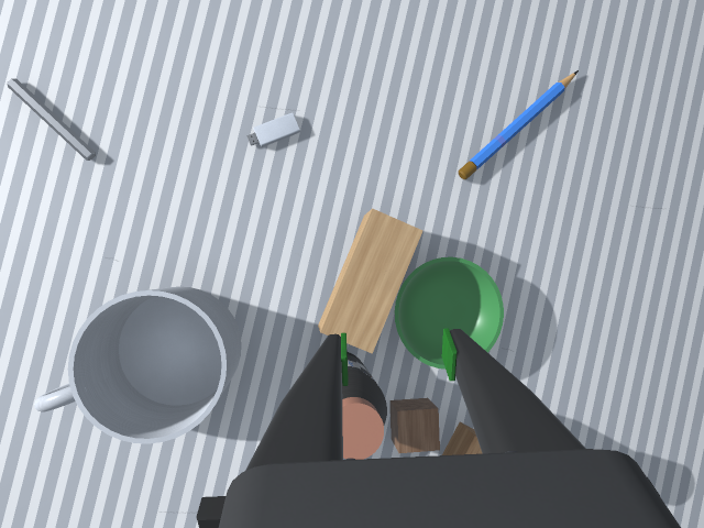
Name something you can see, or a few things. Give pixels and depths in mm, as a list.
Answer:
- block (370,279): 344 mm
- bowl (447,306): 389 mm
- mug (151,364): 365 mm
- plug (274,131): 375 mm
- pencil (515,128): 392 mm
- bottle (361,411): 261 mm

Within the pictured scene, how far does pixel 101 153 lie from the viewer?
36.7 centimetres

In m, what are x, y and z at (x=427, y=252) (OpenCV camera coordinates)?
(0.060, -0.009, 0.392)

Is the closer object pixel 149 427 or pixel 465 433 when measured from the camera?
pixel 149 427

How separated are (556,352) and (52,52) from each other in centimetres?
45.0

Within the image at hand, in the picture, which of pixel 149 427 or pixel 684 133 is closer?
pixel 149 427

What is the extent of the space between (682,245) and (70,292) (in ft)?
1.600

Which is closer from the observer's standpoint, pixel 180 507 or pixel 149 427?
pixel 149 427

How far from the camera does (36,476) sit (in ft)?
1.178

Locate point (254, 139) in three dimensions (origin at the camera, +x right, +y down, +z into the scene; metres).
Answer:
(-0.074, -0.094, 0.375)

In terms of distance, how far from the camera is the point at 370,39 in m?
0.390

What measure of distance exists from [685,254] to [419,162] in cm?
23.9

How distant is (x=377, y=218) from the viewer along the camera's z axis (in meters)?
0.345

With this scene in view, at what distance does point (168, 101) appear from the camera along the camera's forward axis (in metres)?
0.373

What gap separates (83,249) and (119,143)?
83 mm

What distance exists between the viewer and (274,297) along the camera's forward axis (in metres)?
0.379

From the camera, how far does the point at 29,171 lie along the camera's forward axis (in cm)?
36.2

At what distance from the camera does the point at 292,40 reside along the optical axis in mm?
384
